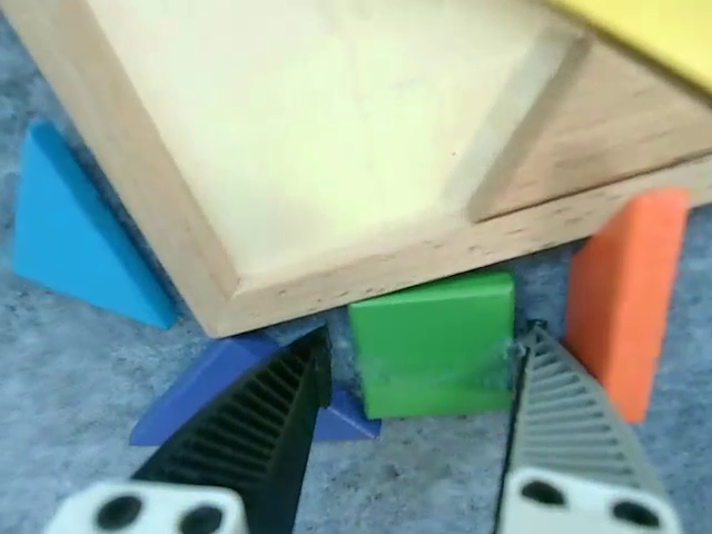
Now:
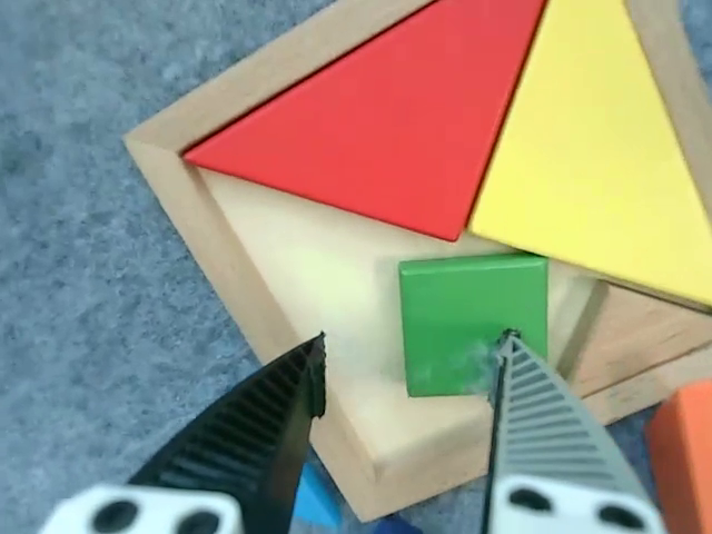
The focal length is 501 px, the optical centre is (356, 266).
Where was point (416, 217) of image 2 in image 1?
out of view
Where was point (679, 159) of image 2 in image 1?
out of view
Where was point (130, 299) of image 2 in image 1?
out of view
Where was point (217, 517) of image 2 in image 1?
on the gripper
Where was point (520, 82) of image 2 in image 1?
out of view
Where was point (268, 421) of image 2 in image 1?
on the gripper
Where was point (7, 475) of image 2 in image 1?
out of view
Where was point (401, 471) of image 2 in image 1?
[266, 283]
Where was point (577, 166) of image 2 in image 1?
out of view
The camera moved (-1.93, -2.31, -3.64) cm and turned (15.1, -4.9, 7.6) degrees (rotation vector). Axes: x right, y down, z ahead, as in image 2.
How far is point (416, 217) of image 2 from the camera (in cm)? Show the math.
In image 1: out of view, so can't triangulate
Estimated depth ≈ 11.6 cm
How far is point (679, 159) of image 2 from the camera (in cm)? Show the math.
In image 1: out of view, so can't triangulate
Estimated depth ≈ 10.8 cm
